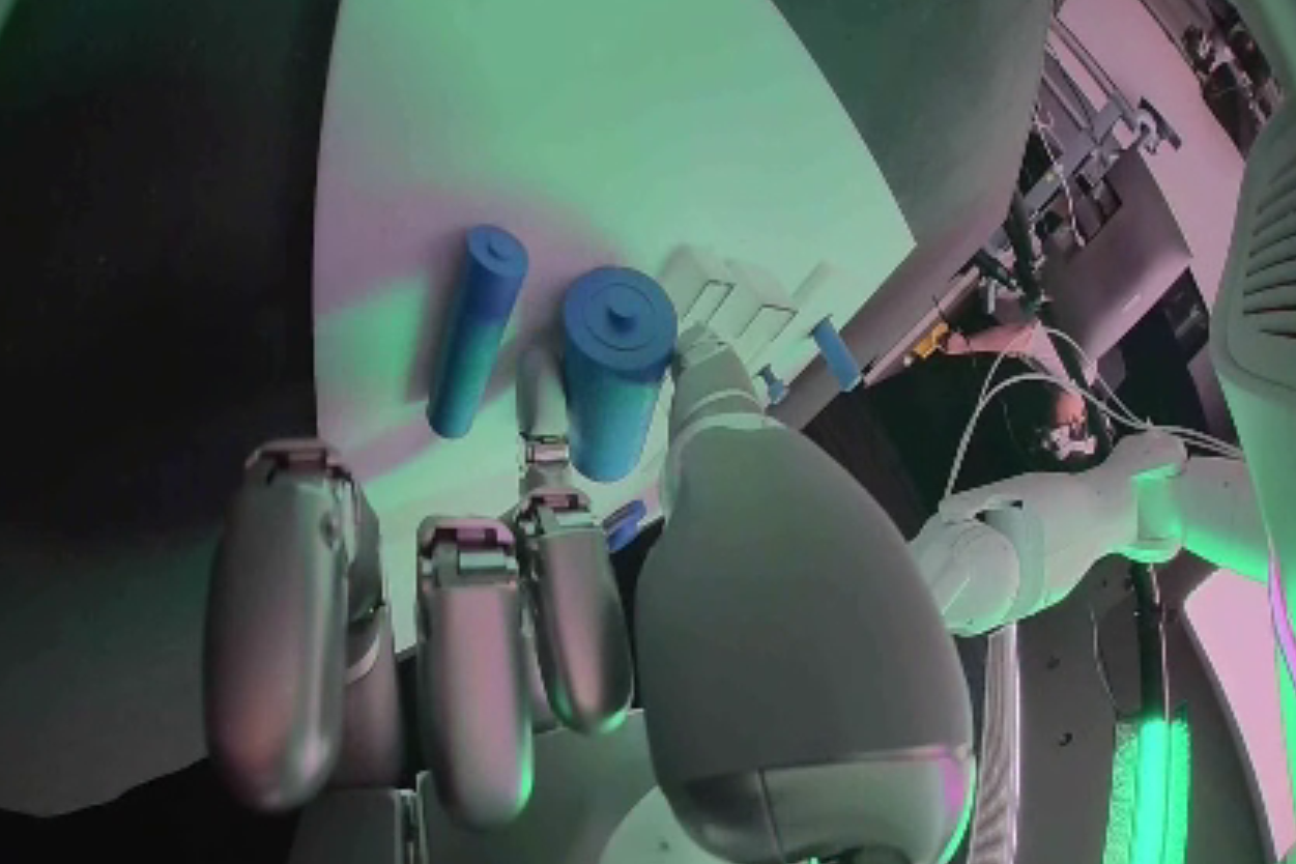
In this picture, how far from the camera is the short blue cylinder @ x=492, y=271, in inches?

3.1 in

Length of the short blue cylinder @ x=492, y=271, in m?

0.048 m

